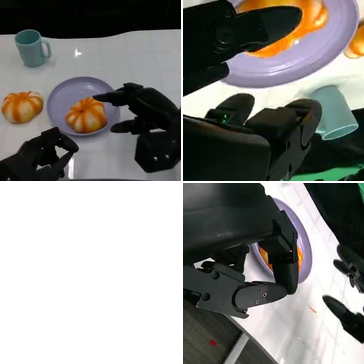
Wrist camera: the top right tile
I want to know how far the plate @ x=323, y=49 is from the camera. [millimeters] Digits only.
342
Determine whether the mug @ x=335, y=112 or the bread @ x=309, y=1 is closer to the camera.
bread
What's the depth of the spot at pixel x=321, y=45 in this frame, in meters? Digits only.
0.338
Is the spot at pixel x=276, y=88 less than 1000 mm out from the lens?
yes
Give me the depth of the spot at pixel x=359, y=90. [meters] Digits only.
0.559
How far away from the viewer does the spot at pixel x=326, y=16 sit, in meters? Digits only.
0.256
